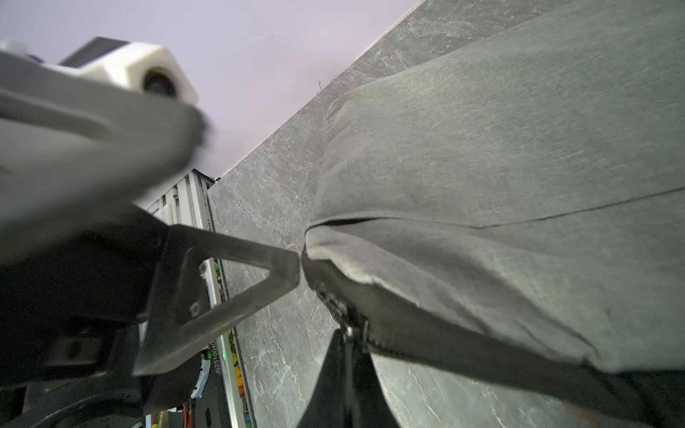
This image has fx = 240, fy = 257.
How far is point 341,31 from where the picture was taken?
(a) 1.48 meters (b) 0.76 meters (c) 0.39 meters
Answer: (c)
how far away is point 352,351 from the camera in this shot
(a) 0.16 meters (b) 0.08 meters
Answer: (b)
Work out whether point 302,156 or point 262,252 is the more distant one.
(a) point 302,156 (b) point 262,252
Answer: (a)
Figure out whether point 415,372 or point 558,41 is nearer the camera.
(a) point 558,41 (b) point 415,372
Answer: (b)
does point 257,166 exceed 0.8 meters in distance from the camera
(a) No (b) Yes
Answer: (a)
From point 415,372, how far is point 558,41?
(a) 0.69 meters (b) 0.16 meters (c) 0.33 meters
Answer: (c)
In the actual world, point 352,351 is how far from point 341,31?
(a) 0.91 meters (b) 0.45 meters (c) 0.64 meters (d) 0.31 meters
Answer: (b)
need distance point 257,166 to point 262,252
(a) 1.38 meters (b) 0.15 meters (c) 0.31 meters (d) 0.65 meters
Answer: (c)
